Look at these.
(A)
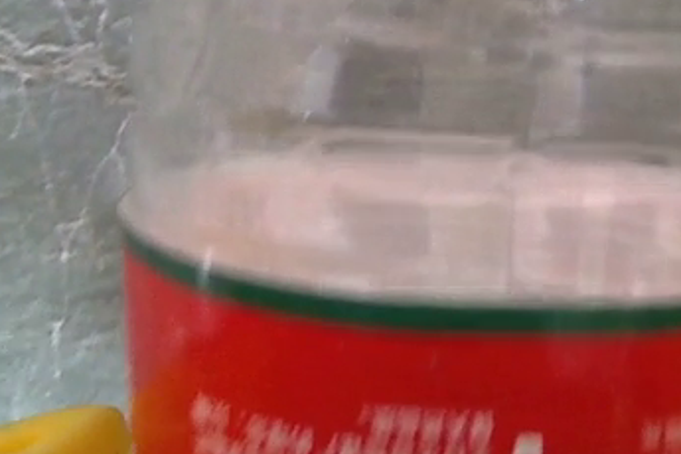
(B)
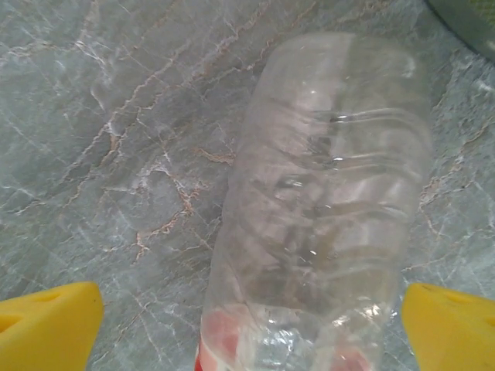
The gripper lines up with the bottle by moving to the right.
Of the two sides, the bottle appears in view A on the right.
